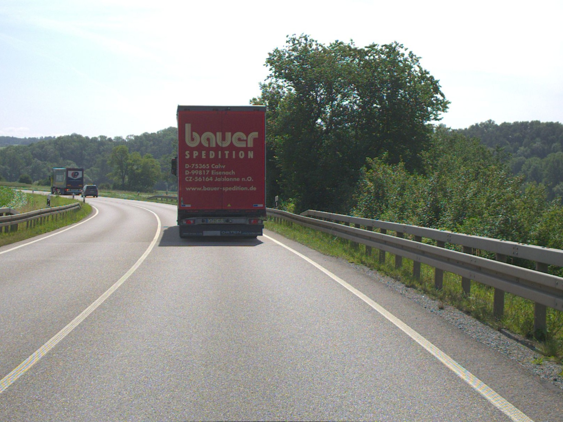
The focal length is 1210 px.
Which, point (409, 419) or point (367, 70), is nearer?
point (409, 419)

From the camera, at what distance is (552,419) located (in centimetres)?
785

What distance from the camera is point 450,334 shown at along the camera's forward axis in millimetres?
12336

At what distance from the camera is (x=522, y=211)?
104 feet

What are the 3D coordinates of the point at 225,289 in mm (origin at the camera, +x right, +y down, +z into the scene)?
(-811, 1131, 17502)

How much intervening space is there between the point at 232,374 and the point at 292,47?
5124 centimetres

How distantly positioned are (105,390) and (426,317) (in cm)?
594

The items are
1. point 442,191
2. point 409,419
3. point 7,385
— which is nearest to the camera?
point 409,419

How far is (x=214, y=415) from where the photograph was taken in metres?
7.80

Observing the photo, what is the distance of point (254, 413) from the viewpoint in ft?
26.1

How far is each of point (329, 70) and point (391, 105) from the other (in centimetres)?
353

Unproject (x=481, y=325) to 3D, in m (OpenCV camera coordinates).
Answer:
(2.21, 1.26, 13.34)

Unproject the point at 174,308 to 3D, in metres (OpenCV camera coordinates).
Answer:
(-1.32, 1.19, 14.78)

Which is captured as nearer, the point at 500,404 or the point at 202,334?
the point at 500,404

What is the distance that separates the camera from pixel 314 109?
59.4 metres

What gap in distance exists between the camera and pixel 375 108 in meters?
57.8

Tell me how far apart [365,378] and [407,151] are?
48.5 metres

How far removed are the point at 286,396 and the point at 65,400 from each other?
1.58 metres

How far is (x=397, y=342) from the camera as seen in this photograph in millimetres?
11827

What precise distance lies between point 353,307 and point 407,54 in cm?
4338

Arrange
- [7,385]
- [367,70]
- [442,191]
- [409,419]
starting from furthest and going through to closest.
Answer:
[367,70] → [442,191] → [7,385] → [409,419]

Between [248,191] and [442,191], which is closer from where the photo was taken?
[248,191]

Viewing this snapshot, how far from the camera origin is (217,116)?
3391 cm
